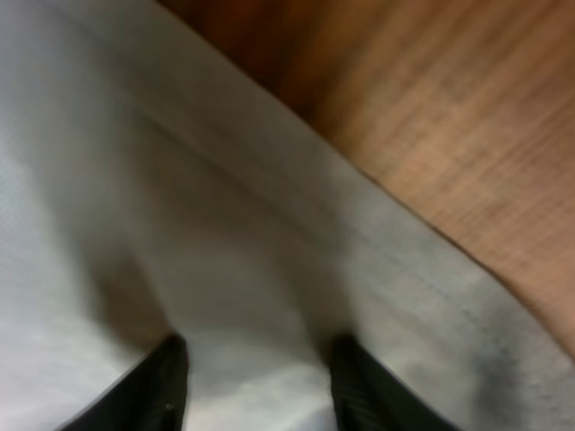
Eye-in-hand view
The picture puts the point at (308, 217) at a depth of 7.5 centimeters.
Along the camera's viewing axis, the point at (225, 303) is 8.5 centimeters out.
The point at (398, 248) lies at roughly 8.0 centimeters from the camera.
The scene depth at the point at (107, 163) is 6.5 centimeters.
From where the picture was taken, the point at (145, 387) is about 6.5 centimeters away.
